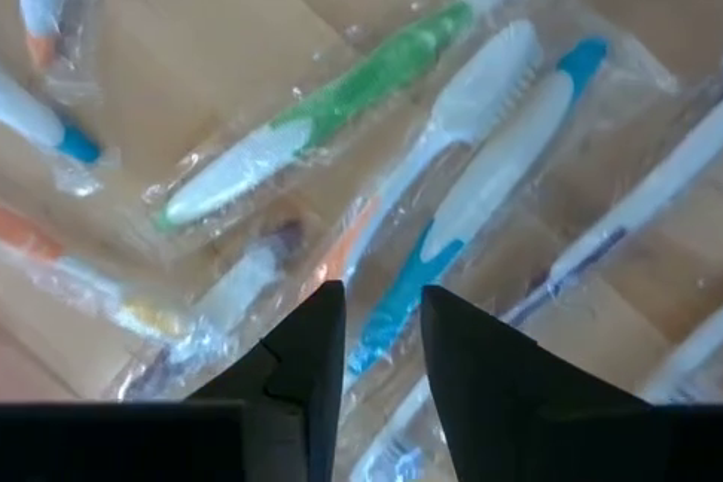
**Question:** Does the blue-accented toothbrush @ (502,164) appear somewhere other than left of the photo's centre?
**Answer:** Yes.

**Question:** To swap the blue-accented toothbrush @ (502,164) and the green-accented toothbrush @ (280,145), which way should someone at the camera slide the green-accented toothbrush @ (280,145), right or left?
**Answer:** Right.

